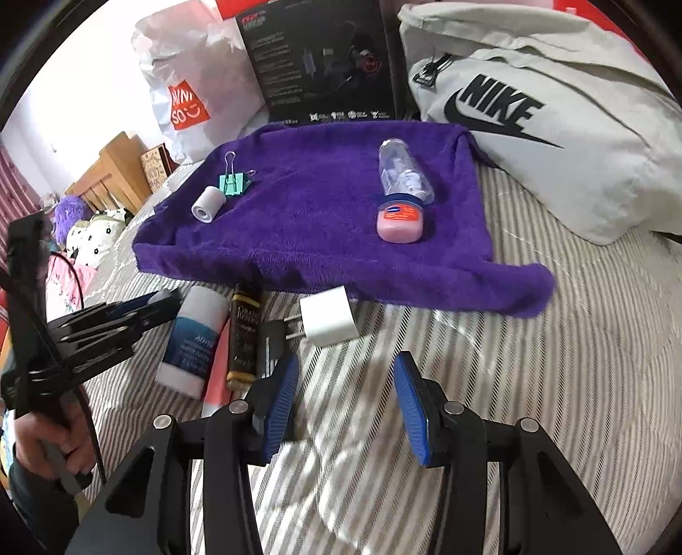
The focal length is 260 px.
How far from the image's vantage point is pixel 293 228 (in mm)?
222

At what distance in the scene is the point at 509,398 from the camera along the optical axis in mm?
121

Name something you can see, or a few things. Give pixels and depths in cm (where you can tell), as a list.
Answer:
- white charger plug (328, 316): 14.6 cm
- black box (320, 59)
- grey bag (554, 127)

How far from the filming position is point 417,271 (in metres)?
0.135

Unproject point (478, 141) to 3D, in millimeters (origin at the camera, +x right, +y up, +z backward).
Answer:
(136, 154, -214)

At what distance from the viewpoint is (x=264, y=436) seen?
68 mm

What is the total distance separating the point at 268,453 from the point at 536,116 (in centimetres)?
27.5

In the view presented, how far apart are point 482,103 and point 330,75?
0.216m

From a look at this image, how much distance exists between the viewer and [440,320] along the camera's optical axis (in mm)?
157

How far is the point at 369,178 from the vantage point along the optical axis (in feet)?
0.789

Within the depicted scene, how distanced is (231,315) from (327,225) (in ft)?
0.350

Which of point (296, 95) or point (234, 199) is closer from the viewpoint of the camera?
point (234, 199)

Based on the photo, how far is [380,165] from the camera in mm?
226

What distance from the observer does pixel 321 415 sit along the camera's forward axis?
5.45 inches

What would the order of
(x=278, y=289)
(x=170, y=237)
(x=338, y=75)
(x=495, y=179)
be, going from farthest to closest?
(x=338, y=75), (x=170, y=237), (x=495, y=179), (x=278, y=289)

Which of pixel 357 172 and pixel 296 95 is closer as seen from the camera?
pixel 357 172

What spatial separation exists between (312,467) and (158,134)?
928 millimetres

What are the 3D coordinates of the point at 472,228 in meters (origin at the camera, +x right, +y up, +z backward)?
(0.080, 0.039, -0.149)
